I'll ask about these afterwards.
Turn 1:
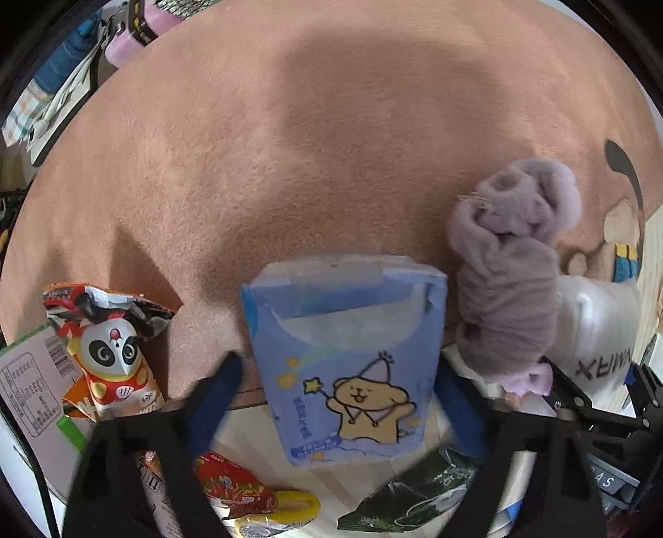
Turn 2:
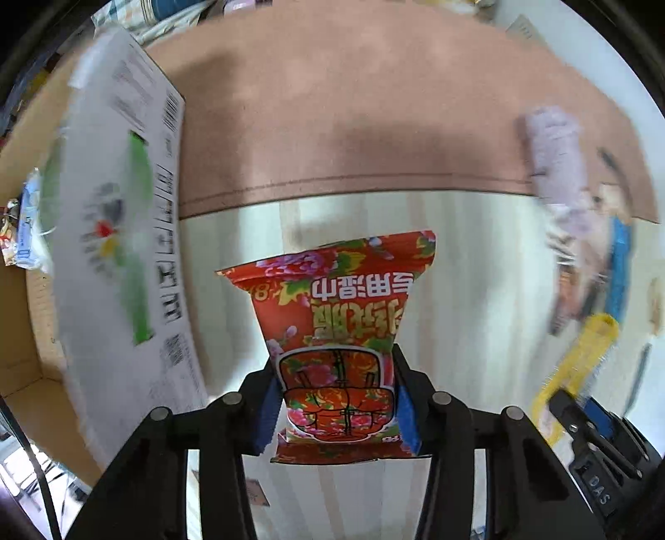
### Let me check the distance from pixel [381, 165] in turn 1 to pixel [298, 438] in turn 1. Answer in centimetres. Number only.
10.9

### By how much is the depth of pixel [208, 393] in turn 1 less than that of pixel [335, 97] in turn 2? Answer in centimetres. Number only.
5.7

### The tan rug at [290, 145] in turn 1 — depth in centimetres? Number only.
7.8

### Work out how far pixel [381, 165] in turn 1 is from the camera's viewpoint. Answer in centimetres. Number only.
8.0

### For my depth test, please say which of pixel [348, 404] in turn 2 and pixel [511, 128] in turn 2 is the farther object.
pixel [511, 128] in turn 2

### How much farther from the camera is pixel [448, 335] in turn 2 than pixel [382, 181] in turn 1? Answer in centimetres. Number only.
8.3

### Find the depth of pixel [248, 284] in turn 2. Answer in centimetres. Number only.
8.5

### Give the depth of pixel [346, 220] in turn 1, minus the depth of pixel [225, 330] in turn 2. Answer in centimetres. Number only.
-6.2

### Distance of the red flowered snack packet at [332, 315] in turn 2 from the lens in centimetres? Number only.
8.4

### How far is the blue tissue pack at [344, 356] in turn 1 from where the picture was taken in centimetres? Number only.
7.9

